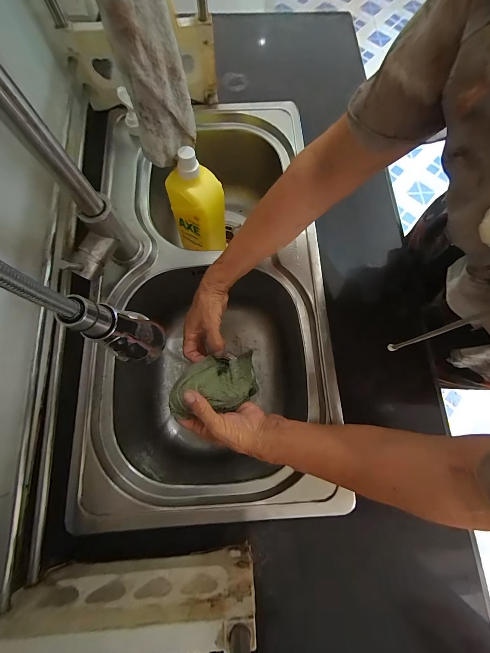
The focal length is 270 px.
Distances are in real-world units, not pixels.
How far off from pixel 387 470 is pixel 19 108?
1.523ft

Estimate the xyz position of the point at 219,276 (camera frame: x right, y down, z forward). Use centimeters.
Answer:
(-3.9, -7.5, 40.5)

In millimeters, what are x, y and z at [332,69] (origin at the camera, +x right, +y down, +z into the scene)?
(212, -619, 647)

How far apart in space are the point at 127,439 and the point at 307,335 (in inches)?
12.85

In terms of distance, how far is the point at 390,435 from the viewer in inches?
11.66

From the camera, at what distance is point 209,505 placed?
351 mm

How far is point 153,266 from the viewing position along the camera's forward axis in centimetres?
45.2

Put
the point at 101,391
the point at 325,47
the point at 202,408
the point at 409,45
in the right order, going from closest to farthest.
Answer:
the point at 409,45 → the point at 202,408 → the point at 101,391 → the point at 325,47

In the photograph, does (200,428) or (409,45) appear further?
(200,428)

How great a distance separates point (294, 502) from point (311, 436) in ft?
0.342

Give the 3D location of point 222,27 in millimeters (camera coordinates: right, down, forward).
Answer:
(-51, -675, 607)

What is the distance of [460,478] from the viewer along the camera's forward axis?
0.787 ft

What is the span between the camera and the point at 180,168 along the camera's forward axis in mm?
426

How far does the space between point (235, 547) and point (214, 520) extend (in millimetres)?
40

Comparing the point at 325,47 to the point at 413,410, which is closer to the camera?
the point at 413,410

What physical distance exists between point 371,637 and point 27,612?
0.811 m

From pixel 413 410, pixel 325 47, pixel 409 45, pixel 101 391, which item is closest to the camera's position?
pixel 409 45

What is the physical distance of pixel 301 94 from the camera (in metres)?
0.678

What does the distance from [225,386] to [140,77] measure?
37.6cm

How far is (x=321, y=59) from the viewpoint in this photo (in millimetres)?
639

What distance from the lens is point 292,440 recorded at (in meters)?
0.327

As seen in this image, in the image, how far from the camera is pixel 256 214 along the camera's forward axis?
1.165 feet

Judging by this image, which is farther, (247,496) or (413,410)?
(413,410)
